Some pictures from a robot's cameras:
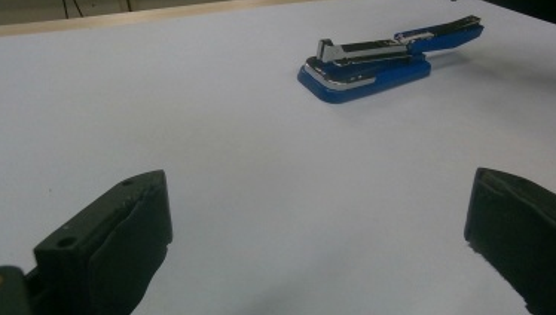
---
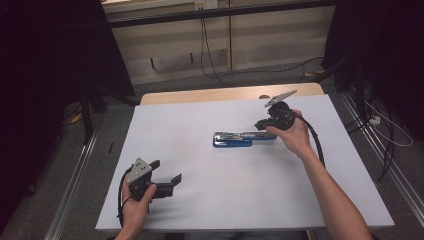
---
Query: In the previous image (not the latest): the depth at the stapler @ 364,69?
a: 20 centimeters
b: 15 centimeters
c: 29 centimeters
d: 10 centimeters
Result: c
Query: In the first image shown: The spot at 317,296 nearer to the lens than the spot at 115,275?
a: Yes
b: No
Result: b
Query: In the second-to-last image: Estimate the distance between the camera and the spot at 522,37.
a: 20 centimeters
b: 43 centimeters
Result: b
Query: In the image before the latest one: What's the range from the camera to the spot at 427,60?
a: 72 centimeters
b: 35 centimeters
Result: b
